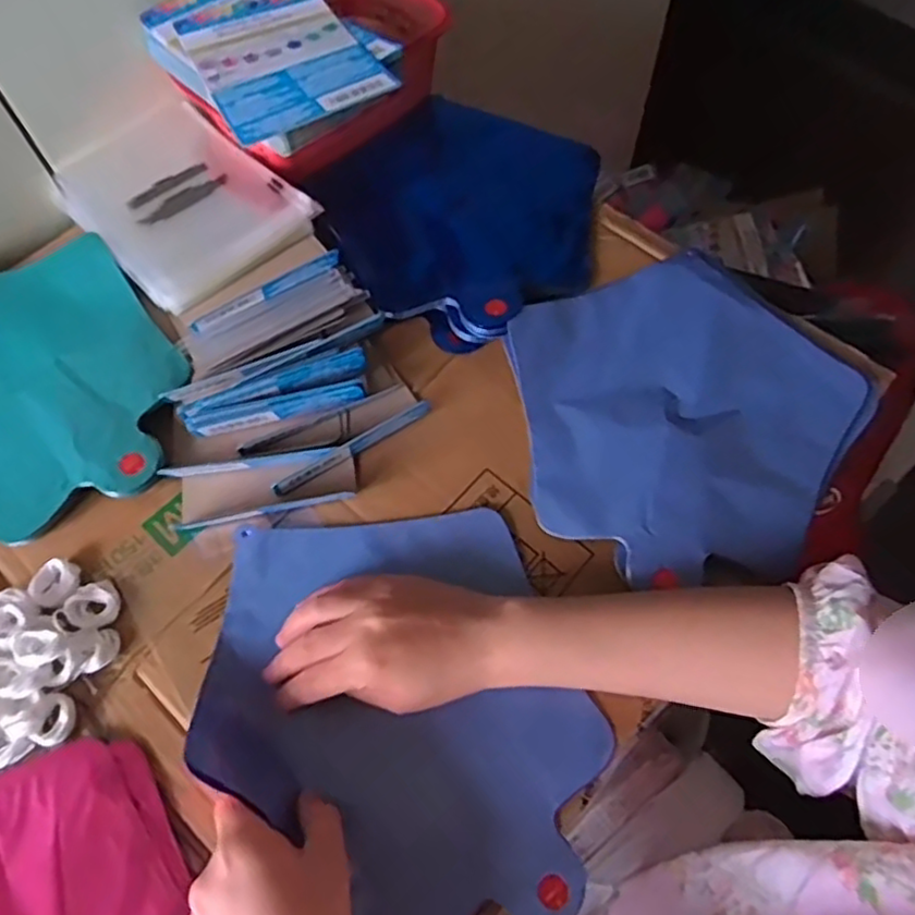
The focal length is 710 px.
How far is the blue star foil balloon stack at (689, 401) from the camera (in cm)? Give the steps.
Endpoints: (520, 397), (877, 397)
Real span: about 23.9 cm
Apparent span = 877 - 520 = 357 px
Depth = focal length * real span / apparent span = 710 * 23.9 / 357 = 47.5 cm
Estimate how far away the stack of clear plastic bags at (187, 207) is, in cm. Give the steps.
Endpoints: (57, 175), (319, 210)
Real span: about 20.6 cm
Apparent span = sqrt((319 - 57)^2 + (210 - 175)^2) = 264 px
Depth = focal length * real span / apparent span = 710 * 20.6 / 264 = 55.4 cm
